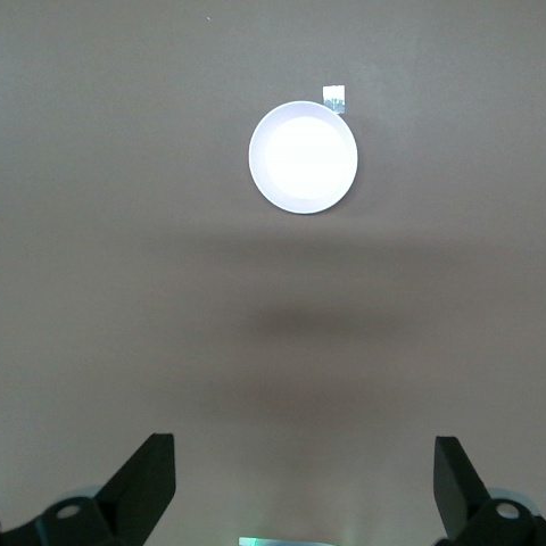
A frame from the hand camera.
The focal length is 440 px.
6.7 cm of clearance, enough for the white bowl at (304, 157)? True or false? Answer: false
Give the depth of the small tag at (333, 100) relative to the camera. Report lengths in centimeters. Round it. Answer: around 50 cm
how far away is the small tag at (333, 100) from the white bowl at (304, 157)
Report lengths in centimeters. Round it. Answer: around 7 cm
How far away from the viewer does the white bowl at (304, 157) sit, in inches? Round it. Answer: around 20 in
